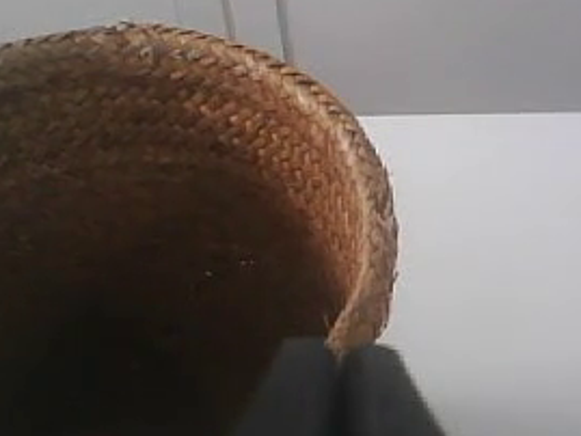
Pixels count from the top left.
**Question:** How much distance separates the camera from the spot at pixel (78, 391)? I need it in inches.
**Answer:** 22.6

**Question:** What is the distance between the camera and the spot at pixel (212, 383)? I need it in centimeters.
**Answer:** 57.1

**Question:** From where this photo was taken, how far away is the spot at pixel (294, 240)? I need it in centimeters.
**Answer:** 48.2

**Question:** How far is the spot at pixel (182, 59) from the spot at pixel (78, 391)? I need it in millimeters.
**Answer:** 206

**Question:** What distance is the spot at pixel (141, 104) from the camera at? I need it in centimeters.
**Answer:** 48.2

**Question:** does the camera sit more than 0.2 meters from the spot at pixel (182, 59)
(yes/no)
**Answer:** Yes.

